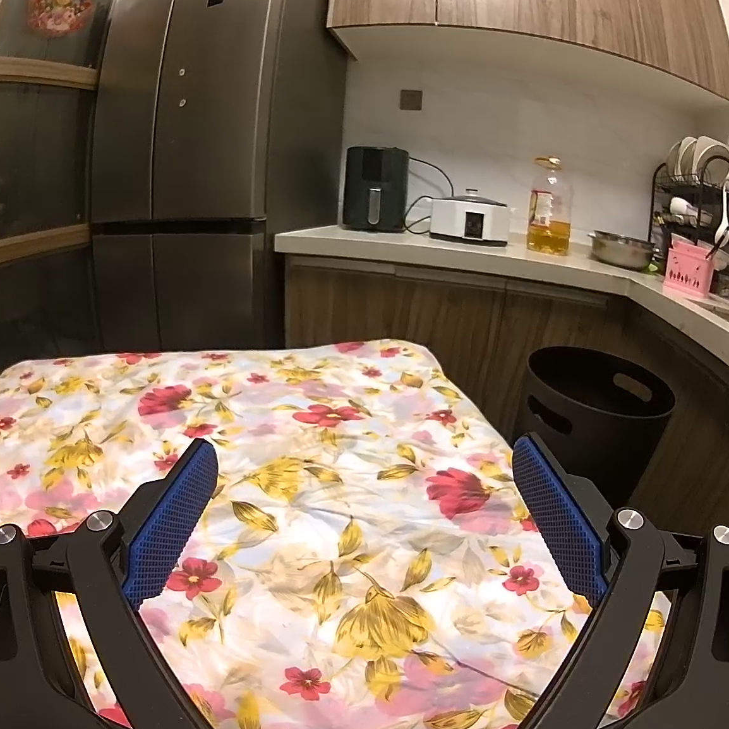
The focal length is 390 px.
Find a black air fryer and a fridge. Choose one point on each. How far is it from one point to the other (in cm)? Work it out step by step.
Black air fryer: at (375, 192), depth ≈ 120.4 cm
Fridge: at (217, 121), depth ≈ 83.8 cm
Offset across the image ≈ 42.8 cm
Depth offset = 120.4 - 83.8 = 36.6 cm
Distance = √(offset across the image² + depth offset²) = √(42.8² + 36.6²) = 56.3 cm
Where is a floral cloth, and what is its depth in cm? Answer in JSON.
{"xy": [364, 589], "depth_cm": 24.2}
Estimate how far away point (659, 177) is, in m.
1.13
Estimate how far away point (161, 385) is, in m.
0.47
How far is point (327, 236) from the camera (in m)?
1.05
